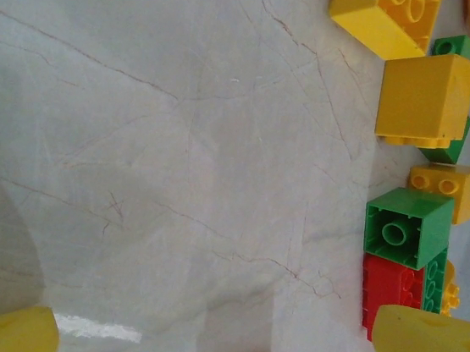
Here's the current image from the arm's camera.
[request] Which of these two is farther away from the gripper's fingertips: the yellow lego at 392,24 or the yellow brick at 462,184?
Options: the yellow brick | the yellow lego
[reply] the yellow brick
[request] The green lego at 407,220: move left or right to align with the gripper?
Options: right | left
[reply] left
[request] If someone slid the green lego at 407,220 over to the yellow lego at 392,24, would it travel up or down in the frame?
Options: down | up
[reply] up
